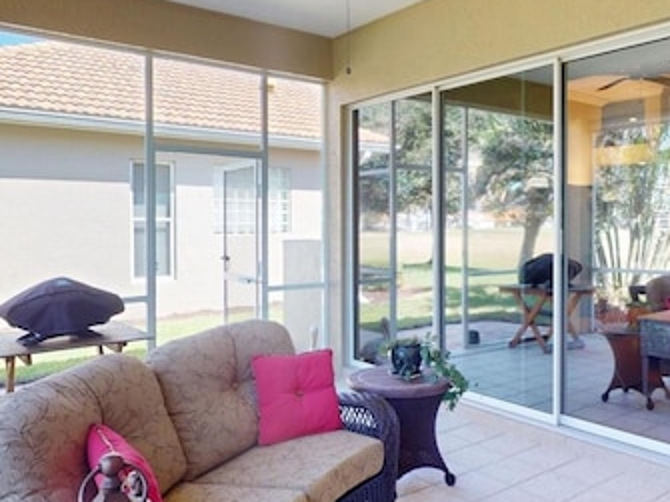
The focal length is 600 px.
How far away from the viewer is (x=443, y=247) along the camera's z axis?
4986mm

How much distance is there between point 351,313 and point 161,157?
2.17 meters

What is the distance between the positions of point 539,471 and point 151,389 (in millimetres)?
2228

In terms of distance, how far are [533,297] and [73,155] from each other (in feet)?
12.9

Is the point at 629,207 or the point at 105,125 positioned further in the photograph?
the point at 105,125

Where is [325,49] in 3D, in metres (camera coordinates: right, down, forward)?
(-0.06, -1.96, 5.92)

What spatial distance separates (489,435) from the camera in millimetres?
4094

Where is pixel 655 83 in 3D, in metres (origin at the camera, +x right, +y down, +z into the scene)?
(1.93, -1.01, 3.32)

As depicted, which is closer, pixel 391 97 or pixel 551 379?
pixel 551 379

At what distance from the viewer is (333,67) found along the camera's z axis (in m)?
5.95

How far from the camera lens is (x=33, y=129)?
5.34 meters

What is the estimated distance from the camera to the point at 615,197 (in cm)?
363

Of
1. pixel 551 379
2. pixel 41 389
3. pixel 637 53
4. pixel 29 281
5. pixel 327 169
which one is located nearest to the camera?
pixel 41 389

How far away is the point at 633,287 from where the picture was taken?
3578mm

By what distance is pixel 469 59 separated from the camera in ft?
14.3

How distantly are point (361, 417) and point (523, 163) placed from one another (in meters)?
2.25

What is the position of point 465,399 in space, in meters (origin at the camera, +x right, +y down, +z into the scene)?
(1.05, 1.17, 4.70)

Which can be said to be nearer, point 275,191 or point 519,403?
point 519,403

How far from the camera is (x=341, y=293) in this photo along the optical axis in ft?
19.5

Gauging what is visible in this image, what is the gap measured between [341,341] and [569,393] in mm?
2545

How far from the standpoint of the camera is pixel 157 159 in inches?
205

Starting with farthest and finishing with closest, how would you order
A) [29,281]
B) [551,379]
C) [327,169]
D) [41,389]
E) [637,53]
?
1. [327,169]
2. [29,281]
3. [551,379]
4. [637,53]
5. [41,389]

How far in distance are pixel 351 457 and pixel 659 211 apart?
2.32 m
